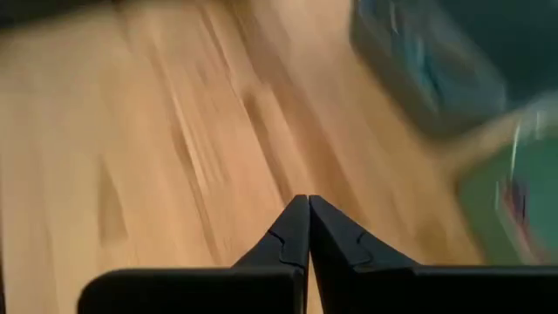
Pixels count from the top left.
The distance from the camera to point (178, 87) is 41 cm.
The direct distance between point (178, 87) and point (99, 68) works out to 12 cm.
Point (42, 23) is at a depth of 44 cm.
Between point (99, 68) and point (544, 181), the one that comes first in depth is point (544, 181).
